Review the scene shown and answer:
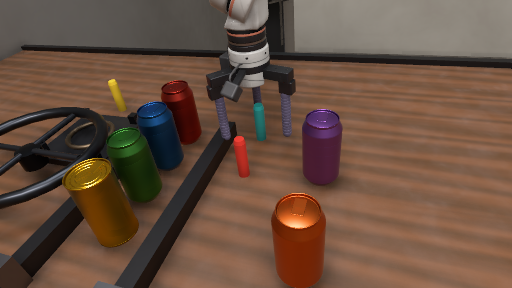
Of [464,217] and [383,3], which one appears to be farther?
[383,3]

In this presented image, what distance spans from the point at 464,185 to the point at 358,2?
2.64 meters

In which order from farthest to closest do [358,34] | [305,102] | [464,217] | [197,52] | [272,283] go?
1. [358,34]
2. [197,52]
3. [305,102]
4. [464,217]
5. [272,283]

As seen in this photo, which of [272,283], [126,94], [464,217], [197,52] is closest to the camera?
[272,283]

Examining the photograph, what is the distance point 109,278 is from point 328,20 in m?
2.92

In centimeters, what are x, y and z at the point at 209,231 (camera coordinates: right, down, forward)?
(-6.9, 12.9, 48.7)

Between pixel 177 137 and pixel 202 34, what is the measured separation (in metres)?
2.17

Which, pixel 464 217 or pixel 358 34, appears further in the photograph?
pixel 358 34

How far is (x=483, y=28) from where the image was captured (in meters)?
2.61

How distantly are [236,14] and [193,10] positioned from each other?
6.929 ft

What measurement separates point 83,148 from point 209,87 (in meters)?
0.30

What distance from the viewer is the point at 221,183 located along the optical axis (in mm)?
566

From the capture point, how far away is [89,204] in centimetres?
42.5

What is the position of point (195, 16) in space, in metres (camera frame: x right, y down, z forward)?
(-0.447, -0.942, 2.433)

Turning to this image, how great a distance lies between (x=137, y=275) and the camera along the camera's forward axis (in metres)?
0.41

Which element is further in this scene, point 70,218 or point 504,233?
point 70,218

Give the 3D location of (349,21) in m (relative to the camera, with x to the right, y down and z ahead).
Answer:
(0.817, -1.071, 2.881)

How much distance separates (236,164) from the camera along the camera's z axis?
602 millimetres

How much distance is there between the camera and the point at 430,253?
426 mm

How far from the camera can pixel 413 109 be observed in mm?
689

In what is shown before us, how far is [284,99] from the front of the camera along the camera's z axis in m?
0.56

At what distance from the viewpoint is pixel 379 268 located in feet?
1.37

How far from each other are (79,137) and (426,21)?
285.5cm
